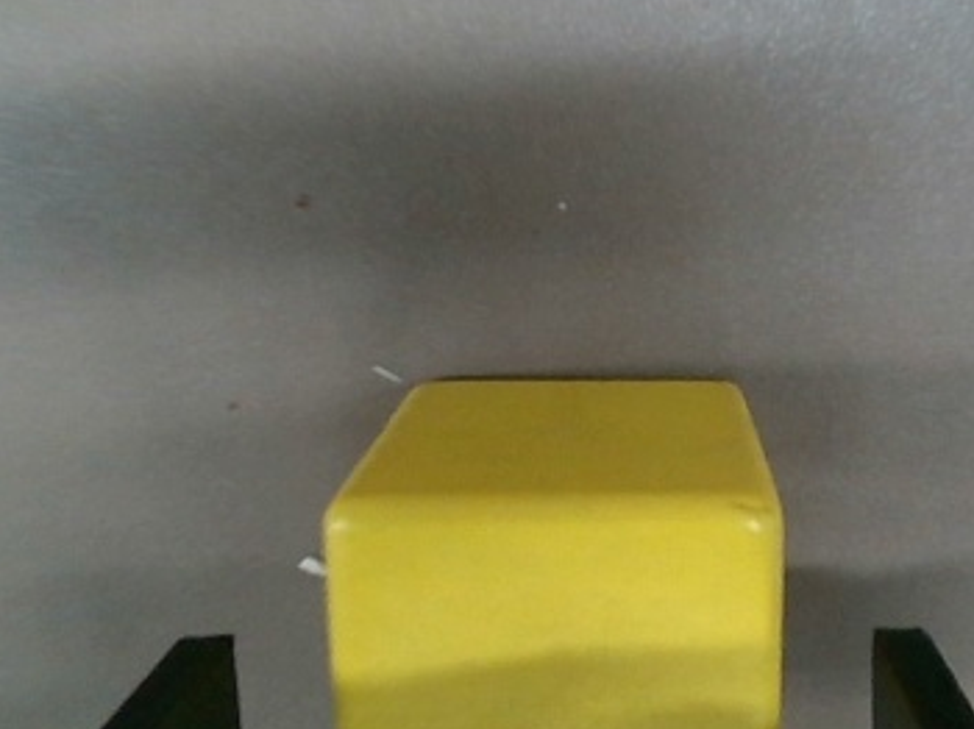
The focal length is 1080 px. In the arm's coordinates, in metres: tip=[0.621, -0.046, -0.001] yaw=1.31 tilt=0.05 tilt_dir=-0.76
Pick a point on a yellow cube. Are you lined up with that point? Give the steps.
Yellow cube: at (560, 633)
Going straight down, the gripper lands at: (556, 652)
Error right in the picture: about 0.004 m
Error up in the picture: about 0.024 m
Picture right, in the arm's axes = (cos(yaw), sin(yaw)) = (cos(1.31), sin(1.31)) = (0.258, 0.966)
Picture up, in the arm's axes = (-sin(yaw), cos(yaw)) = (-0.966, 0.258)
Move = error right * picture right + error up * picture up = 0.004 * (0.258, 0.966) + 0.024 * (-0.966, 0.258) = (-0.022, 0.010) m
New position = tip + move = (0.621, -0.046) + (-0.022, 0.010) = (0.599, -0.036) m
Length of the move = sqrt((-0.022)^2 + 0.010^2) = 0.024 m
Lined up (within 0.02 m)? 0.024 >= 0.02, so no
